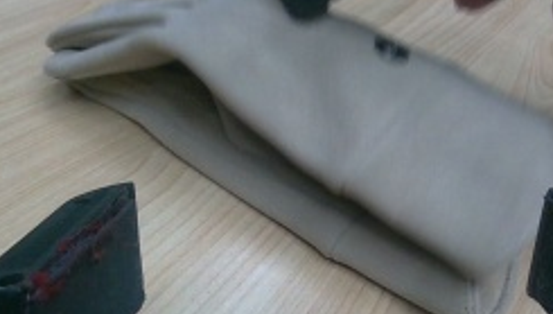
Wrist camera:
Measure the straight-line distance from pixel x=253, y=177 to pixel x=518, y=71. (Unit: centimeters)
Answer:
They're about 18.9 cm apart.
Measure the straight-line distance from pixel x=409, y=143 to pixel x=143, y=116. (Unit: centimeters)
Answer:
They're about 12.8 cm apart.
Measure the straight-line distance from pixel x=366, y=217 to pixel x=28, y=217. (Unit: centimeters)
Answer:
They're about 13.0 cm apart.
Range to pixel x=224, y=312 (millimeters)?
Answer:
Pixel x=224, y=312 sits about 161 mm away.
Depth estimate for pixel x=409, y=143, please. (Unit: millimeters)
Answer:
Somewhere near 173 mm.
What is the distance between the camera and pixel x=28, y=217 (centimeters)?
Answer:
Roughly 19.1 cm.
